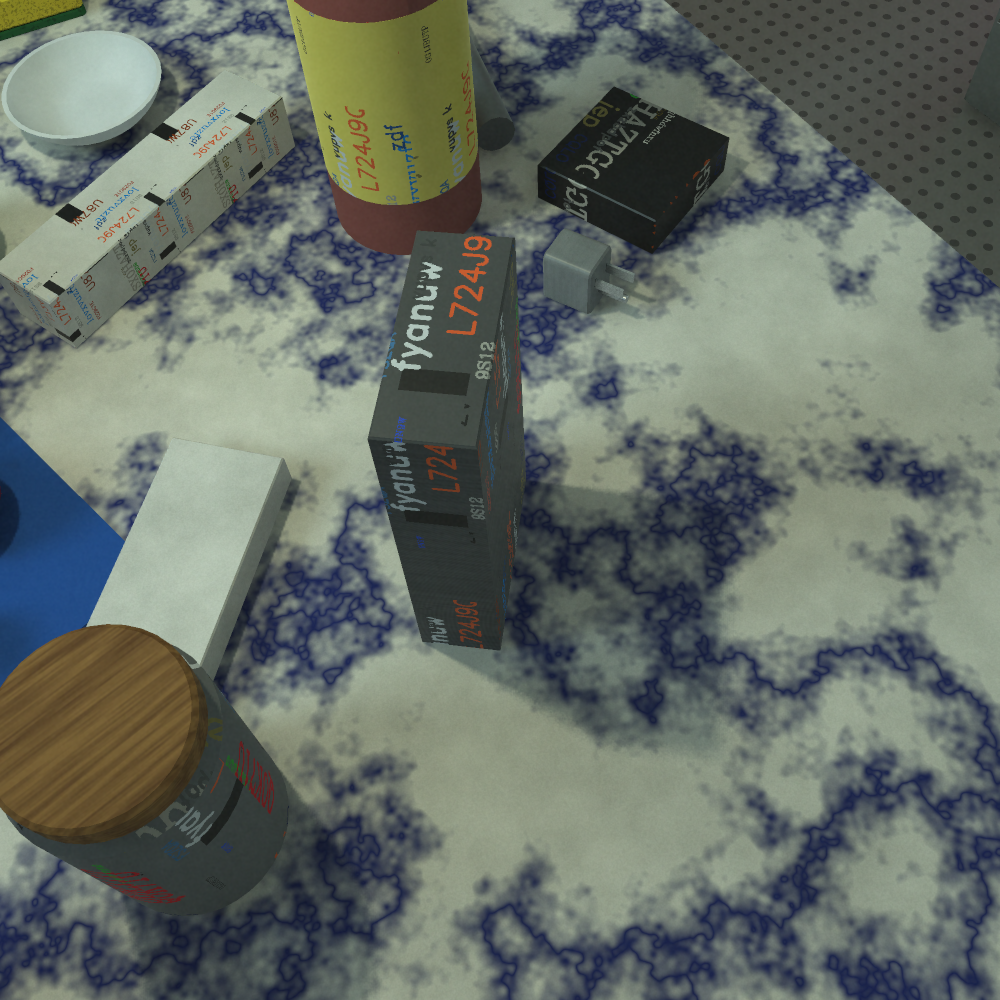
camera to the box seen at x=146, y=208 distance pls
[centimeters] That's 61.6 centimeters.
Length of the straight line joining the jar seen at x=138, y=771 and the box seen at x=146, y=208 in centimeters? The distance is about 37.0 centimeters.
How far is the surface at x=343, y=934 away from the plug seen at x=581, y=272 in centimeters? I get 34.5 centimeters.
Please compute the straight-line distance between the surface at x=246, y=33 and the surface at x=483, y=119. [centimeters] I'd say 20.4 centimeters.
